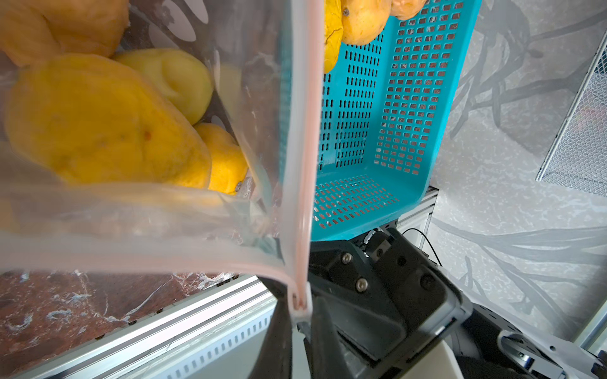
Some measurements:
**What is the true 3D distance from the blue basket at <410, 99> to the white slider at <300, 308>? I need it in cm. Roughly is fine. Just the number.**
35

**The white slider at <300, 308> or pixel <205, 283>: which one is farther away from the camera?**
pixel <205, 283>

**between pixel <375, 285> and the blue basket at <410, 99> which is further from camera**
blue basket at <410, 99>

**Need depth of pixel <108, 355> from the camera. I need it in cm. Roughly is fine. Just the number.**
25

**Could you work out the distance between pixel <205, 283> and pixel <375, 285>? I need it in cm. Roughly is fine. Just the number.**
26

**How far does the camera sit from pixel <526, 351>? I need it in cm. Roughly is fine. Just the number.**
16

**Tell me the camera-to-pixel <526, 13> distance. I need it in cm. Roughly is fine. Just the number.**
45

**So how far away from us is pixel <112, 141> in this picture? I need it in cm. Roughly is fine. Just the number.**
11

